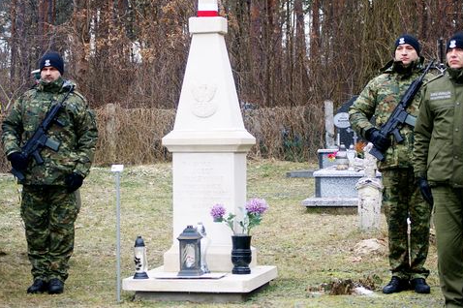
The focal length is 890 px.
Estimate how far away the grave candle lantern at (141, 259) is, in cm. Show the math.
Edge pixels: (140, 235), (140, 279)
Actual size: about 37.8 cm
Apparent size = 279 - 235 = 44 px
Distance from the camera = focal length * actual size / apparent size = 890 * 37.8 / 44 = 764.6 cm
